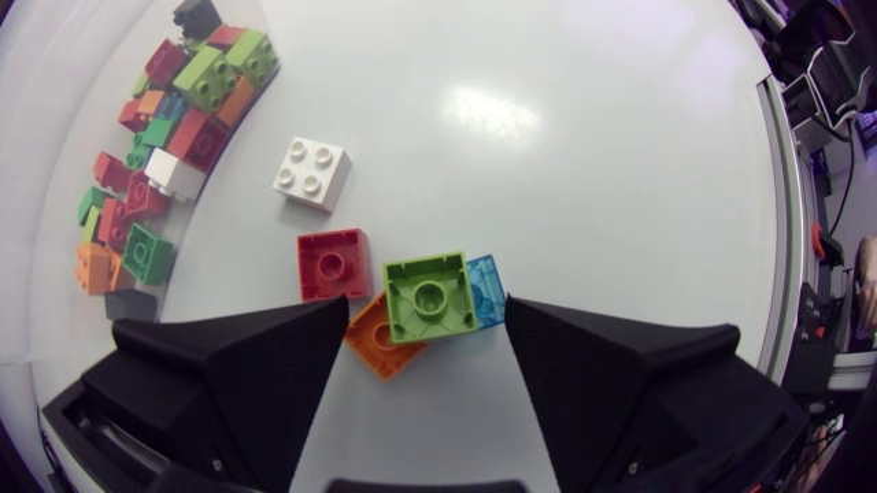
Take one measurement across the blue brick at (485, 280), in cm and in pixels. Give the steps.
Actual size ≈ 3.2 cm
Edge pixels: (480, 256), (494, 324)
Size in the image = √((494 - 480)² + (324 - 256)²) = 69 px
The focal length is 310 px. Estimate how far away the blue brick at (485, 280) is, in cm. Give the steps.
Distance from the camera = focal length · actual size / size in the image = 310 · 3.2 / 69 = 14.4 cm
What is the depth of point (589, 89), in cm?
18.2
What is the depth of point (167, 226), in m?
0.145
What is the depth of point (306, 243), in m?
0.143
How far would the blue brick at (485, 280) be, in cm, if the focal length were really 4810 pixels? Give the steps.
Distance from the camera = focal length · actual size / size in the image = 4810 · 3.2 / 69 = 223.1 cm
